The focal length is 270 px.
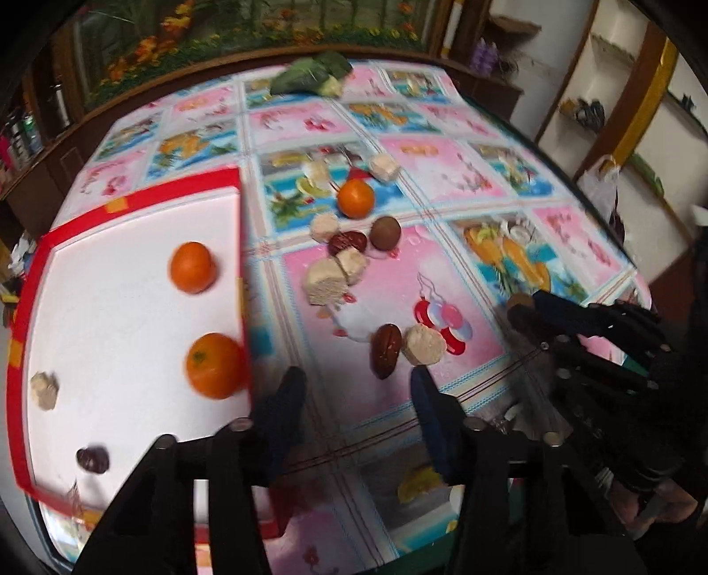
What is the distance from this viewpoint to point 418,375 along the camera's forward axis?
0.350ft

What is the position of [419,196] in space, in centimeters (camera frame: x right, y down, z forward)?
(5.9, -10.2, 24.3)

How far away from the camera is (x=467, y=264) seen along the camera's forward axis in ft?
0.68

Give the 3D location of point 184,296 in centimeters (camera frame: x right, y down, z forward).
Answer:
(-11.9, -0.4, 15.9)

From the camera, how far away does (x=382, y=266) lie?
0.20 metres

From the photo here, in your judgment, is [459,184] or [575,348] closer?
[575,348]

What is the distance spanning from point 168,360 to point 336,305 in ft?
0.38

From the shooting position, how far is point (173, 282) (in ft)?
0.48

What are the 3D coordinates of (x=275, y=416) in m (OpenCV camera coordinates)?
(-0.027, 0.037, 0.081)

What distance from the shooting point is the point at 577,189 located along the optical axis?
33.4cm

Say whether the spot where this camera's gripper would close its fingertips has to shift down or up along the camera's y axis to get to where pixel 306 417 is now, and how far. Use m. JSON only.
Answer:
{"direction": "down", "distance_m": 0.029}

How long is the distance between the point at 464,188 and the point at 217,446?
0.998ft

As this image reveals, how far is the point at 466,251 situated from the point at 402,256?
0.06 metres

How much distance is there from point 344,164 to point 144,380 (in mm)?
258

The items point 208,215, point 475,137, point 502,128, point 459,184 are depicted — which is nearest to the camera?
point 208,215

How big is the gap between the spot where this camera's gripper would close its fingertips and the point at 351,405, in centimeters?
2.8

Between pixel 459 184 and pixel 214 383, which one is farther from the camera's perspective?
pixel 459 184

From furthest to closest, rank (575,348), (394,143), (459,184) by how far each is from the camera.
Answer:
(394,143) → (459,184) → (575,348)

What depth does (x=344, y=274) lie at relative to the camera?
0.17 m

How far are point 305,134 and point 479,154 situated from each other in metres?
0.24

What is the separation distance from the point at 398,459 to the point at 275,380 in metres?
0.08

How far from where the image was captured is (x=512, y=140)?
384mm

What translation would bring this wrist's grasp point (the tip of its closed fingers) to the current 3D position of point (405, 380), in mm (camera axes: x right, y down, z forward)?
(29, 12, 26)

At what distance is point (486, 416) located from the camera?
0.15 m

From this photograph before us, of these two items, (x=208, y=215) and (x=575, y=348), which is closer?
(x=575, y=348)

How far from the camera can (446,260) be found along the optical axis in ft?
0.68

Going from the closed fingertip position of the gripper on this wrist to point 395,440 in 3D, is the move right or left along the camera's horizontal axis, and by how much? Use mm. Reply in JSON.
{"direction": "right", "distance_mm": 21}
